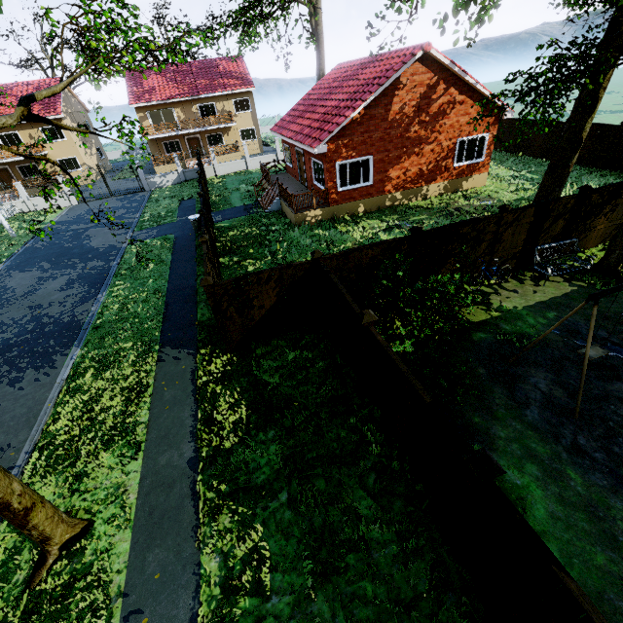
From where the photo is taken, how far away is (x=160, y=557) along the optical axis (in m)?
5.44

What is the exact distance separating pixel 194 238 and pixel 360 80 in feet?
40.0

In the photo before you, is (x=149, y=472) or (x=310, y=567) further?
(x=149, y=472)

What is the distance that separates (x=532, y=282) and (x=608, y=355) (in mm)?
3393

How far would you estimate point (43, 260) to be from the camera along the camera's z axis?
1791 cm

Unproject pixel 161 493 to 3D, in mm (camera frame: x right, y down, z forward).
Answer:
(-3059, 3693, 6336)

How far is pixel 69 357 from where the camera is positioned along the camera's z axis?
34.3ft

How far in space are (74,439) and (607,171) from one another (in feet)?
90.0

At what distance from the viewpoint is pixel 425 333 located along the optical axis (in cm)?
805

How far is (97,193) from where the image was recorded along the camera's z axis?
31219 mm

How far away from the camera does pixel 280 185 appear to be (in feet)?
59.4

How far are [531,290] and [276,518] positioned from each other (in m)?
9.92

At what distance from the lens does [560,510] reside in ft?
16.9

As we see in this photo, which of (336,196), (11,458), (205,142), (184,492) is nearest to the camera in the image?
(184,492)

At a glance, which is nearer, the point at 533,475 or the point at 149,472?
the point at 533,475

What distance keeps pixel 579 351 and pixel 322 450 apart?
20.1ft

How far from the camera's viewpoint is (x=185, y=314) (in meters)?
11.5

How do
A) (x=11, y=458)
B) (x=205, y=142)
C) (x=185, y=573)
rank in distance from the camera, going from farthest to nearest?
(x=205, y=142) → (x=11, y=458) → (x=185, y=573)

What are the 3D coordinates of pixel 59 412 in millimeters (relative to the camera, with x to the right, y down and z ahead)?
(-6911, 2767, 8555)

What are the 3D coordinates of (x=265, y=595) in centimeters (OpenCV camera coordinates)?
(-72, 441, 484)

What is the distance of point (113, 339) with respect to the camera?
1090 centimetres

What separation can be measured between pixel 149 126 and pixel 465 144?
31.5 metres

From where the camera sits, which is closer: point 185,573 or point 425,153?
point 185,573
